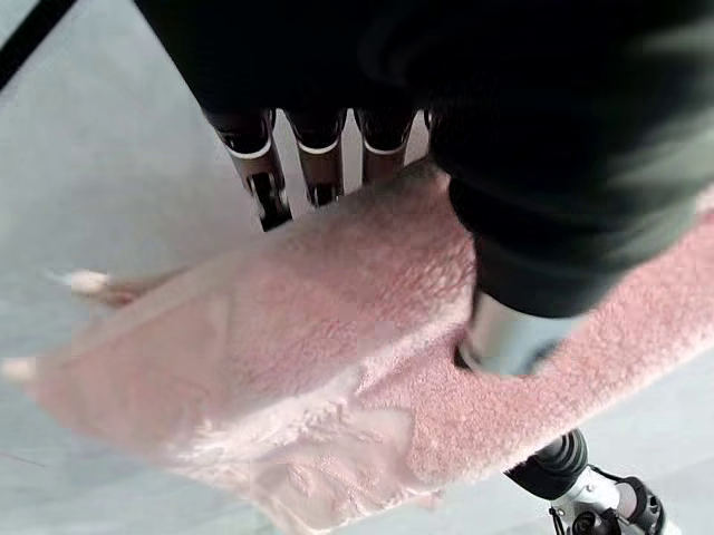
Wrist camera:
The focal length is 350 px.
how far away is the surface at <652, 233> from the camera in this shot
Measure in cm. 6.4
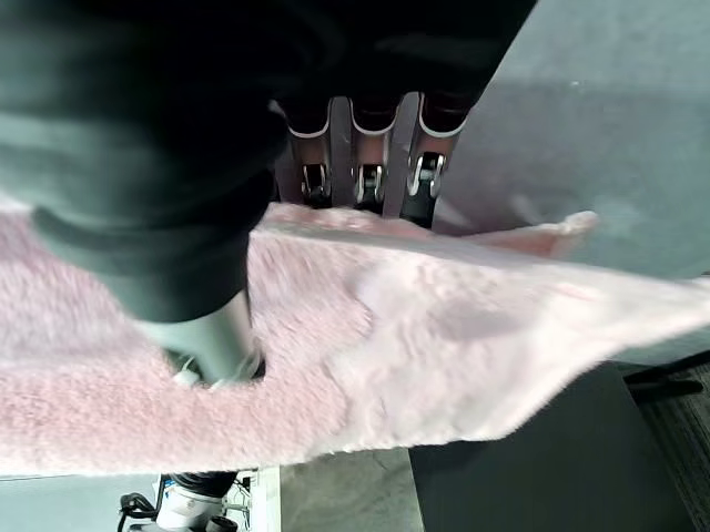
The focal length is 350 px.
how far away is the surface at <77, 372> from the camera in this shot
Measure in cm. 13.5
